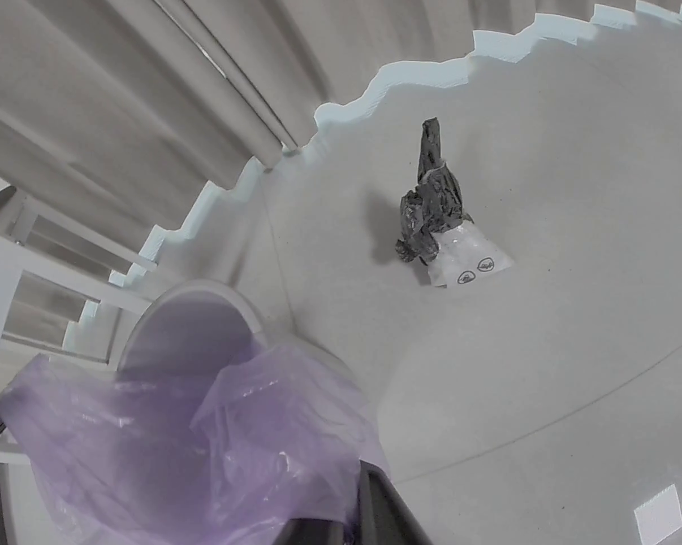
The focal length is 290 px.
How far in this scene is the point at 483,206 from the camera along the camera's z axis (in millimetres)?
425

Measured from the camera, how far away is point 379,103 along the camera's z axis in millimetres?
641

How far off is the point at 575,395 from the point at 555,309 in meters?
0.11

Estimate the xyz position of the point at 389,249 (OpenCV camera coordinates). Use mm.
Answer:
(77, -36, 462)

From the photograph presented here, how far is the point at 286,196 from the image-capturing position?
2.051ft

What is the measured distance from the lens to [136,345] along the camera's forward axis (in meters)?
0.27

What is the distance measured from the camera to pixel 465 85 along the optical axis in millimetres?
558

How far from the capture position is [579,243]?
0.34 m

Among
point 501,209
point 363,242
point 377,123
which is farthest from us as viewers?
point 377,123

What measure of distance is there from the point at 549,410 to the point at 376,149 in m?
0.53

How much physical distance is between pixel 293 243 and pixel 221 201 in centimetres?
31.4

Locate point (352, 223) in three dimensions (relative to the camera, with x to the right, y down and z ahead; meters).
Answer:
(0.020, -0.086, 0.515)

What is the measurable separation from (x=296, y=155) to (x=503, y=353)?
1.953ft

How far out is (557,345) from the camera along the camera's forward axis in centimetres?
30.3

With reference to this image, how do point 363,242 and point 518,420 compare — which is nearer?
point 518,420

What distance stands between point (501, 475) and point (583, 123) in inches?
23.13

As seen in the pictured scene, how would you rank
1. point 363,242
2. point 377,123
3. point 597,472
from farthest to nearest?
point 377,123, point 363,242, point 597,472

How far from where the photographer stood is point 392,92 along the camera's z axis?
641 mm

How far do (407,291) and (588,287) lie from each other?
25.3cm

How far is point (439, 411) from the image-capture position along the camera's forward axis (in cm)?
33.1

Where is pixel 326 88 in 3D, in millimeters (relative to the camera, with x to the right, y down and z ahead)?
(-32, -408, 605)

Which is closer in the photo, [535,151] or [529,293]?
[529,293]

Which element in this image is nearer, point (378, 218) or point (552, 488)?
point (552, 488)
